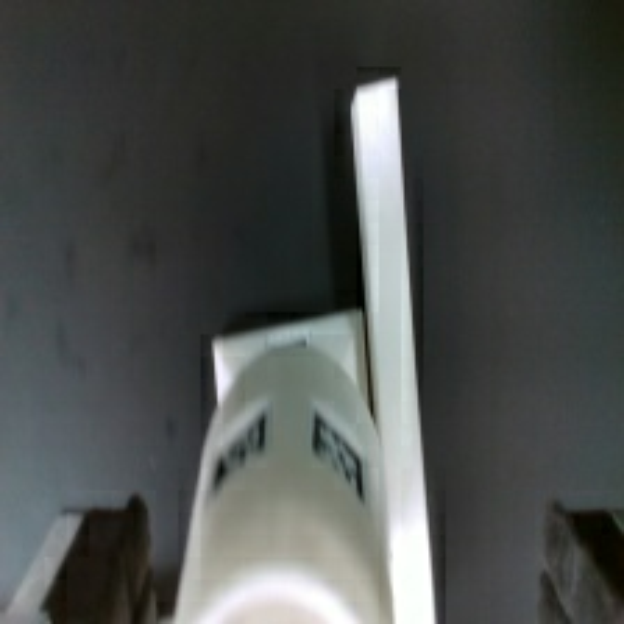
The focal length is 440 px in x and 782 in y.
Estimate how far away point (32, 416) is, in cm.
25.6
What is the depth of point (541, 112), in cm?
24.9
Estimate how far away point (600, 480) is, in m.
0.261
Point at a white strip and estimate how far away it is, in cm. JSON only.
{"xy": [374, 107], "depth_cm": 21.7}
